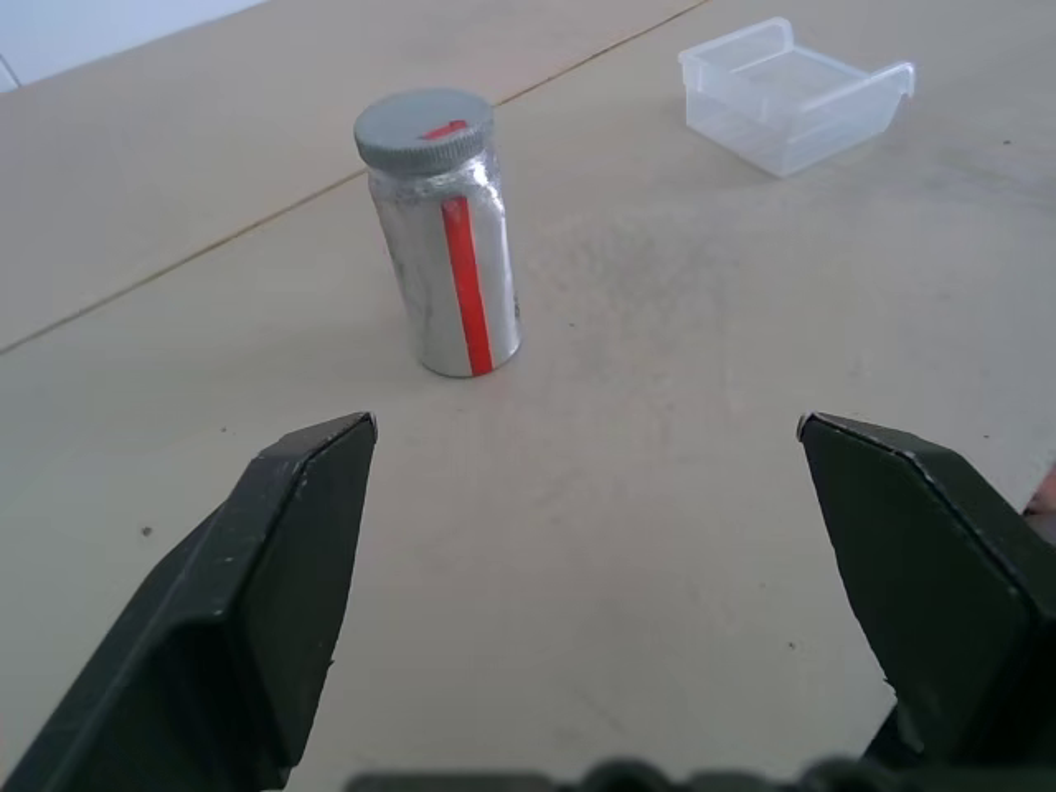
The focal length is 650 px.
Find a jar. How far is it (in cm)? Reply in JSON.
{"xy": [443, 249], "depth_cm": 22.9}
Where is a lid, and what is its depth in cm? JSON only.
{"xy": [424, 129], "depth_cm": 21.2}
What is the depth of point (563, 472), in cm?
22.7
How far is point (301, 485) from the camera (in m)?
0.071
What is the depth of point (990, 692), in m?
0.063
